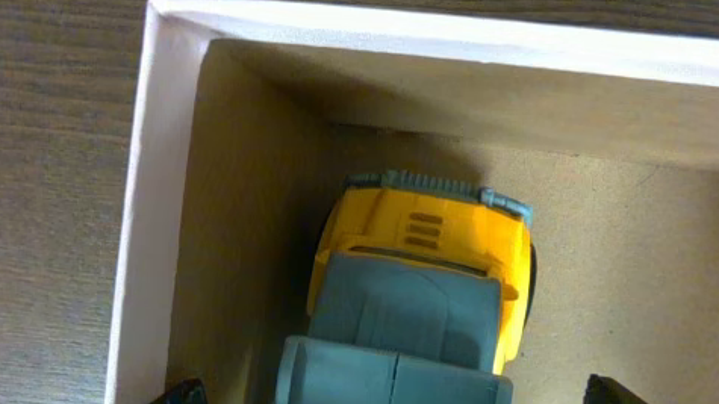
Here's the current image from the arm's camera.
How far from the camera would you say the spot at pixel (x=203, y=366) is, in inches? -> 4
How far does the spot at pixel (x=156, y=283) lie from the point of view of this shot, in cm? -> 9
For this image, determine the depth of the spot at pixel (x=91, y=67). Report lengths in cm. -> 19
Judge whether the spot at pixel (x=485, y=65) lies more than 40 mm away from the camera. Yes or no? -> Yes
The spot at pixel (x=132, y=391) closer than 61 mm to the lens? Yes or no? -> No
